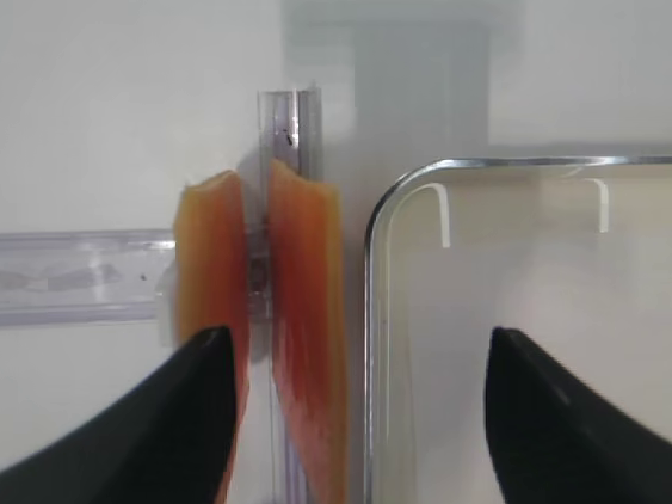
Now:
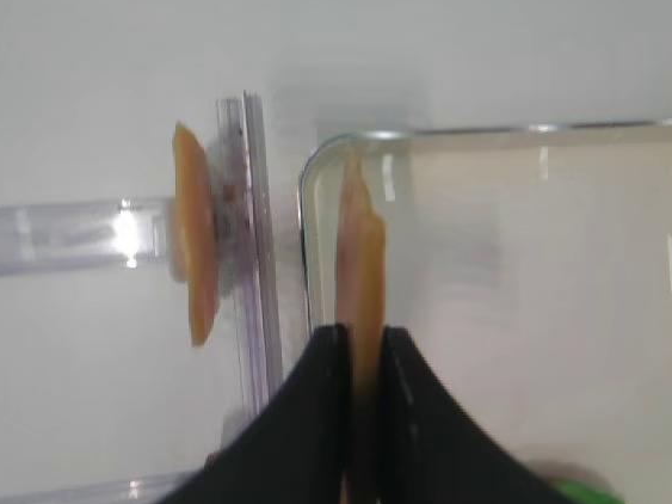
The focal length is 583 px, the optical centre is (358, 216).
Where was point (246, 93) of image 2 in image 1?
[301, 84]
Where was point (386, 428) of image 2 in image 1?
on the gripper
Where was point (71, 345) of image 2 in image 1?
[53, 414]
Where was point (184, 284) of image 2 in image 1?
hidden
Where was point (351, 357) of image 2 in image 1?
on the gripper
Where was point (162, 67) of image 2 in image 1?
[181, 40]
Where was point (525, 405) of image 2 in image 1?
out of view
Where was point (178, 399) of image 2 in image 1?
hidden
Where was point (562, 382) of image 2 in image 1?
out of view
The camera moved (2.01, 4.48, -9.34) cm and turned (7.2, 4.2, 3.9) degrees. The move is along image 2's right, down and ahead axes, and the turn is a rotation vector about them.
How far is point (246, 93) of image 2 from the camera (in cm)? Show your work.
Same point in image 1: (301, 84)
Lens distortion: small
Corrected for the turn = (301, 84) rotated by (-7.2, -4.2, -3.9) degrees = (253, 164)
Parallax in y = 164 - 93 = 71 px
Pixels from centre = 164 - 216 = -52 px
Depth = (focal length · move down - pixels from centre · move ahead) / parallax = (583 · 4.48 - (-52) · (-9.34)) / 71 = (2611.84 - 485.68) / 71 = 2126.16 / 71 = 29.9 cm
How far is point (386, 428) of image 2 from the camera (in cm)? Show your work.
Same point in image 1: it moves with the camera, so can't triangulate
Depth ≈ 9.6 cm
